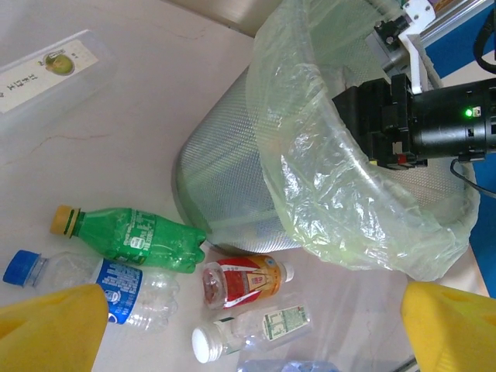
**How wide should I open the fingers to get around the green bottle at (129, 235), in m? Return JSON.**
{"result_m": 0.054}

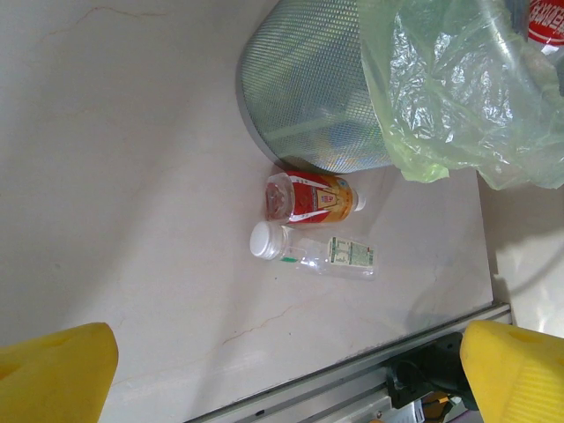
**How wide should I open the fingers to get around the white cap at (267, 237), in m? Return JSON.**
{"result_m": 0.039}

